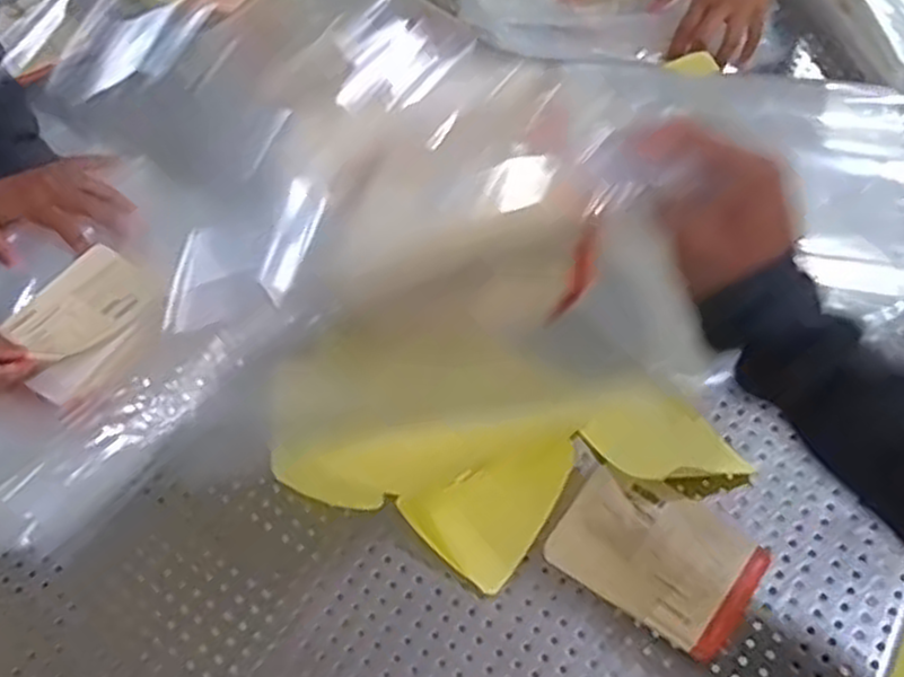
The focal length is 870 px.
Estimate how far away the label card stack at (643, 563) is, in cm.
60.8
